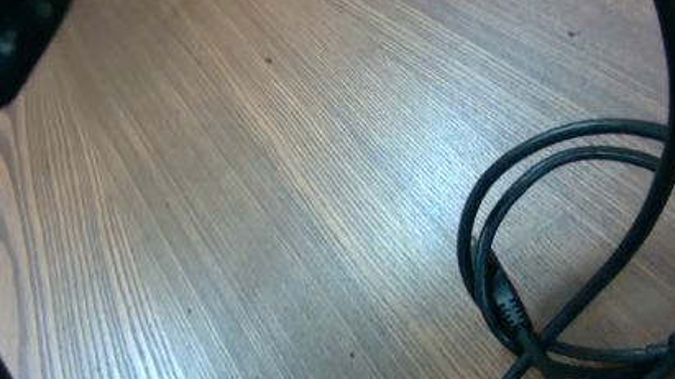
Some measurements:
Operator: Which of these is closer to the viewer: the spot at (416, 279) or the spot at (562, 314)? Tell me briefly.
Robot: Should be the spot at (562, 314).
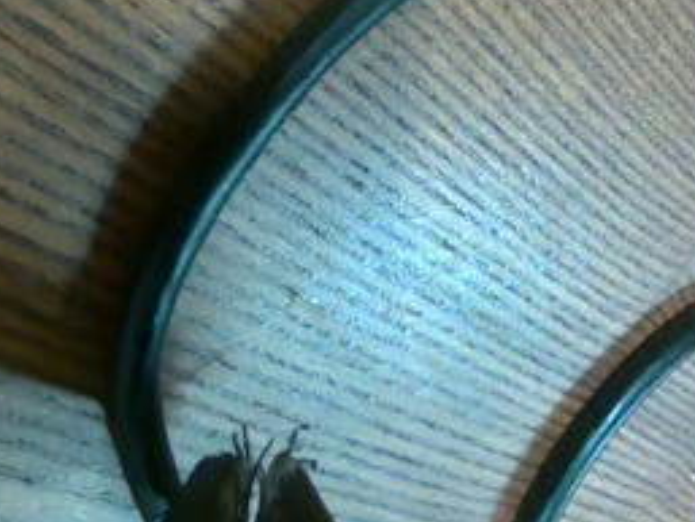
Operator: Which of these is closer to the viewer: the spot at (666, 160) or the spot at (177, 120)? Tell me briefly.
Robot: Should be the spot at (177, 120).
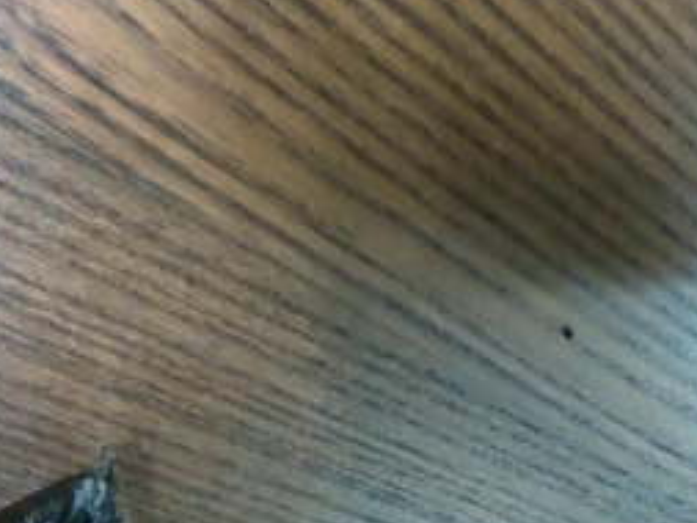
Operator: Which of these is closer to the viewer: the spot at (282, 469) or the spot at (17, 105)? Tell me briefly.
Robot: Should be the spot at (17, 105).
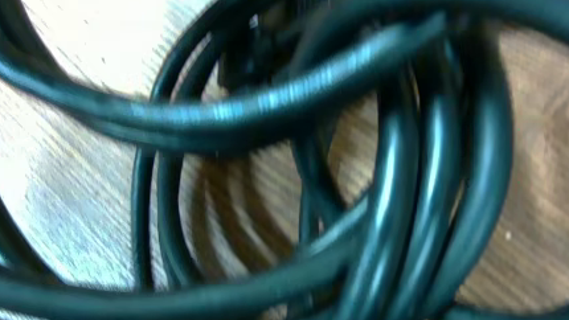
Operator: Which of these is closer to the viewer: the spot at (167, 213) or the spot at (420, 257)? Tell me briefly.
Robot: Should be the spot at (420, 257).
